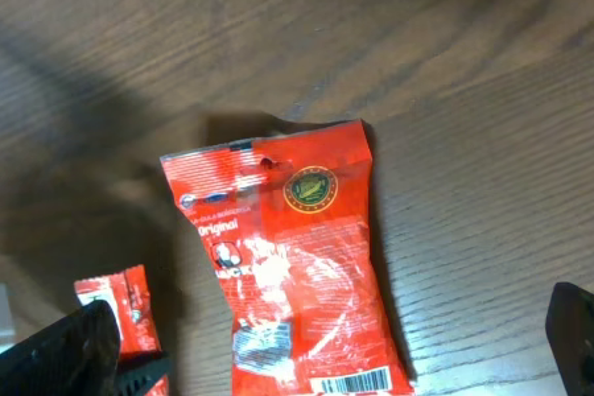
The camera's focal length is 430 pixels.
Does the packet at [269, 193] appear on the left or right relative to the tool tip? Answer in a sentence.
In the photo, the packet at [269, 193] is found to the left of the gripper.
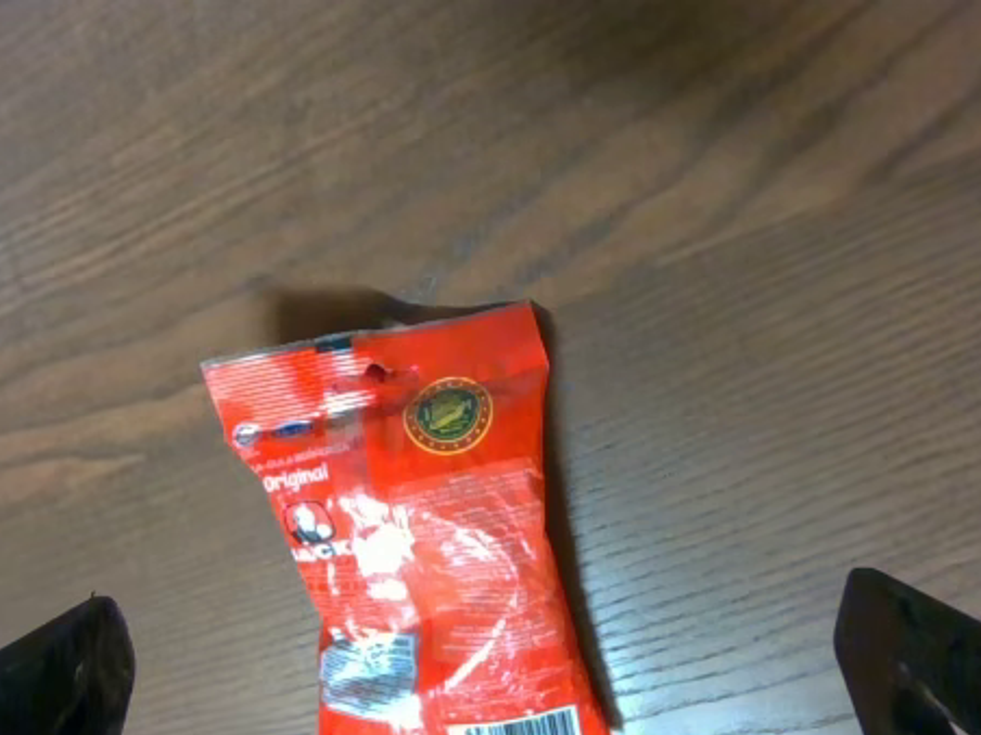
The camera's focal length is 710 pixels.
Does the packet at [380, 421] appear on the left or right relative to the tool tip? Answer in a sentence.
In the photo, the packet at [380, 421] is found to the left of the gripper.
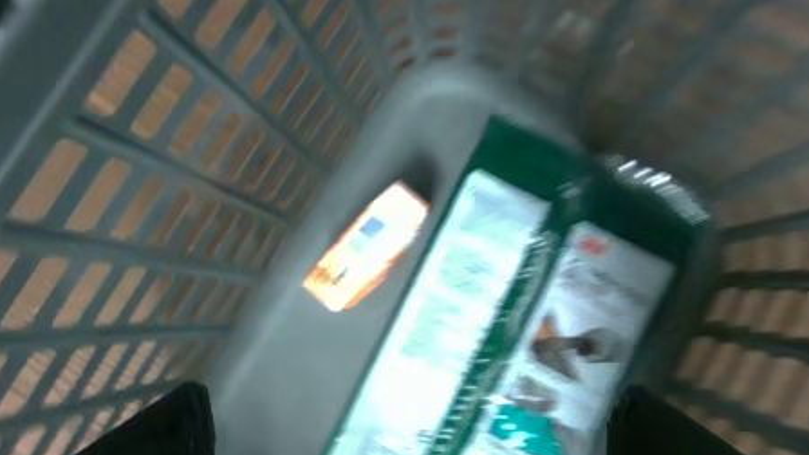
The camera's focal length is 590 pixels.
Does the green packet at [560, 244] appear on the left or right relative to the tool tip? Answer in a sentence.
In the photo, the green packet at [560, 244] is found to the right of the gripper.
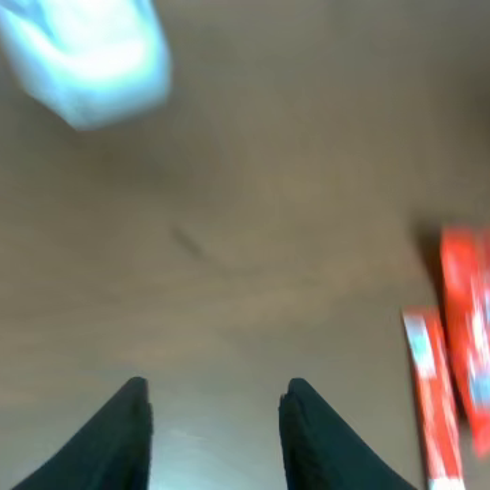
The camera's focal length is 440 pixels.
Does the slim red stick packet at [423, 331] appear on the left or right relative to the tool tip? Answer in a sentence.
In the photo, the slim red stick packet at [423, 331] is found to the right of the gripper.
